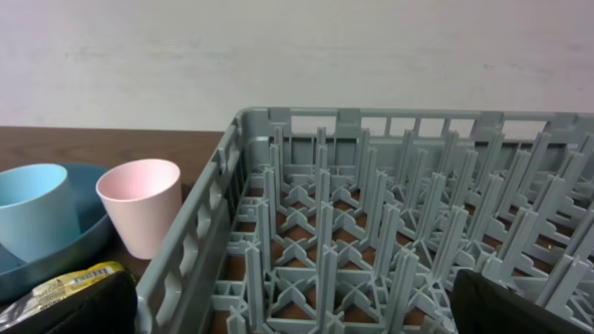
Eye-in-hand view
distance, fingertips to the dark-blue plate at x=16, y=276: 27.8 cm.
